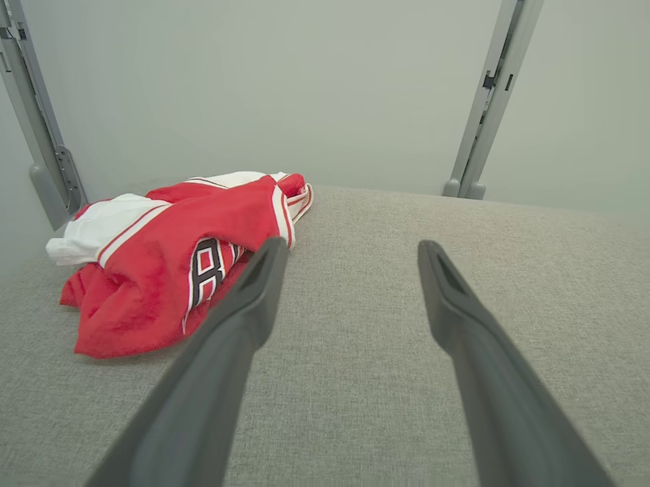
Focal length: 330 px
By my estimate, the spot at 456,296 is 0.080 meters from the camera.
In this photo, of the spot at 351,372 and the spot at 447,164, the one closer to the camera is the spot at 351,372.
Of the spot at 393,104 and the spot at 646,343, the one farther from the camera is the spot at 393,104.
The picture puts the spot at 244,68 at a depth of 0.691 meters.
